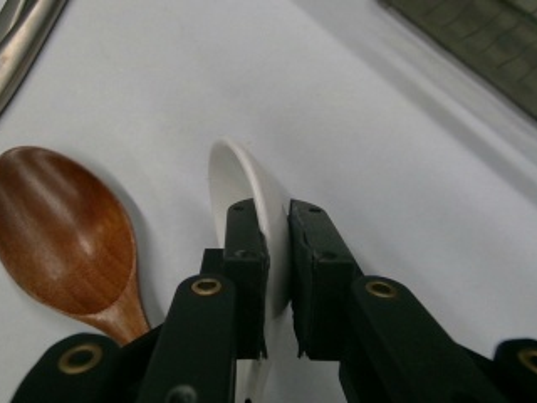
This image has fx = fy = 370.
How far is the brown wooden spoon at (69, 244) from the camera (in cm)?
11.6
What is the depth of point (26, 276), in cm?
11.7
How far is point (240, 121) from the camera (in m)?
0.150
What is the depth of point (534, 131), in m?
0.145
